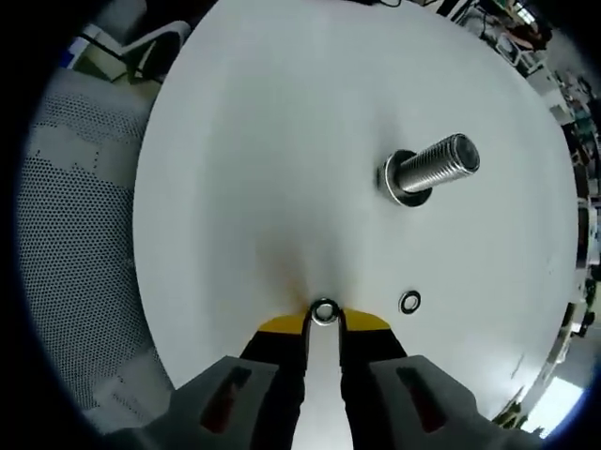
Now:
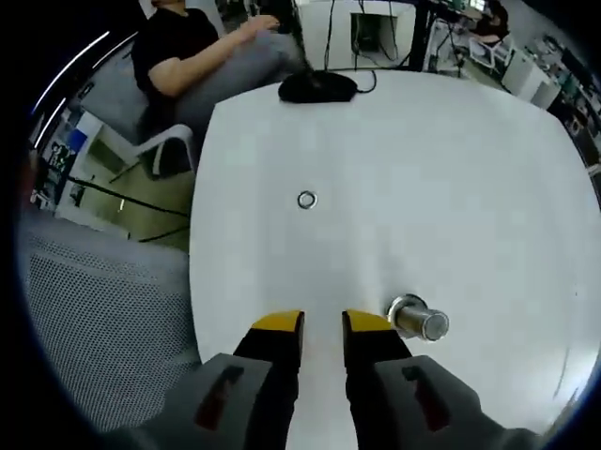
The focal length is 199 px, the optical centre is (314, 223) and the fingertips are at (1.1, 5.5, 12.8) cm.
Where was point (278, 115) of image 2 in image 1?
[295, 1]
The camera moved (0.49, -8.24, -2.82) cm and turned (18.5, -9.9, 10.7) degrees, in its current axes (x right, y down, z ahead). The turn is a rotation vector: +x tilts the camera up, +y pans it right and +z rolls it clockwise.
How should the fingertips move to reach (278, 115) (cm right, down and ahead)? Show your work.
In image 1: (295, 1)
Lens distortion: too large to triangulate
Estimated depth ~ 24.2 cm
Right of the camera ~ -5.0 cm
Down from the camera ~ -14.9 cm
From the fingertips = (right, down, depth) - fingertips = (-5.0, -14.9, 24.2) - (1.1, 5.5, 12.8) = (-6.1, -20.4, 11.4) cm
Is that point where the fingertips would close? no
